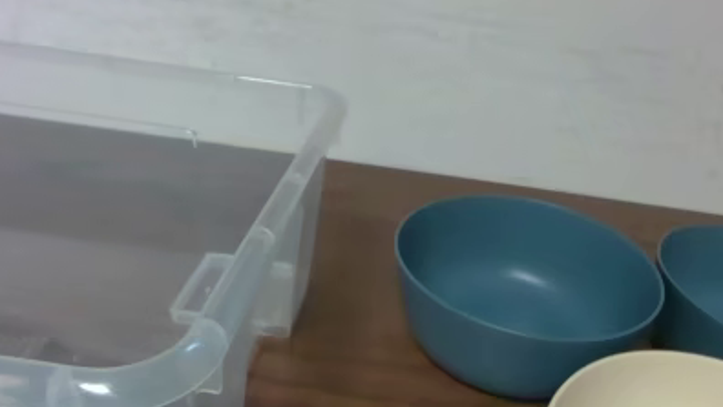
(1) Looking at the dark blue bowl at (534,292), how wide is it? Round it.
Solution: Approximately 16 cm.
